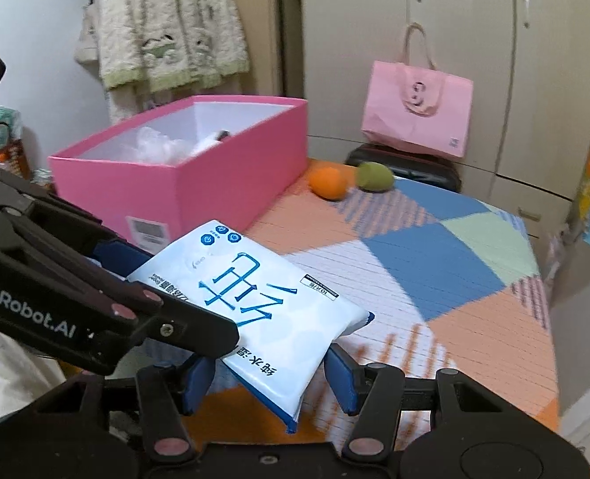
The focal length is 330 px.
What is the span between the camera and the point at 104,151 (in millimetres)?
357

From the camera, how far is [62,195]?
0.301 metres

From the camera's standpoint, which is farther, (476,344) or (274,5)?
(274,5)

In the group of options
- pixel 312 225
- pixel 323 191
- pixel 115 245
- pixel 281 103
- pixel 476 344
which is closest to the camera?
pixel 115 245

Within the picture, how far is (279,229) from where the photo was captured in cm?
35.5

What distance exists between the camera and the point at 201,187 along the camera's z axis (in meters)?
0.258

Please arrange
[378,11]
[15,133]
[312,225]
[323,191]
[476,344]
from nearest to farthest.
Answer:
[476,344]
[312,225]
[323,191]
[378,11]
[15,133]

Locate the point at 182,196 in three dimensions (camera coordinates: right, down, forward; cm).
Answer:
(-8.4, -3.4, 23.8)

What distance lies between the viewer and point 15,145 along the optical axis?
3.014 feet

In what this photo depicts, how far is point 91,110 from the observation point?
50.78 inches

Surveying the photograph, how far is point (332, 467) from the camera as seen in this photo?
48mm

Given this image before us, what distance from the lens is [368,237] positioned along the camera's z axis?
0.344 m

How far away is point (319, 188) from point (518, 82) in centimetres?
89.6

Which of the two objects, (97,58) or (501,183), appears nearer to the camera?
(501,183)

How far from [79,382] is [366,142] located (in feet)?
3.752

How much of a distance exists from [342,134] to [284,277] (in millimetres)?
1049

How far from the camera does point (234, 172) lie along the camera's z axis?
30.1 centimetres

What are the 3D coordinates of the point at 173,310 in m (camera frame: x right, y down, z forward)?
(-0.039, 0.022, 0.099)

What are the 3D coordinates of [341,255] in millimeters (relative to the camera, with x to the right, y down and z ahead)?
(45, 15, 317)

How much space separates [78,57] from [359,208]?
1499 mm

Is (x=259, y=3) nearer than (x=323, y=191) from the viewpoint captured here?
No

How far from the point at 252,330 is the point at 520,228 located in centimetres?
42.6

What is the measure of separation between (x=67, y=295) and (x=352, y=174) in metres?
0.460
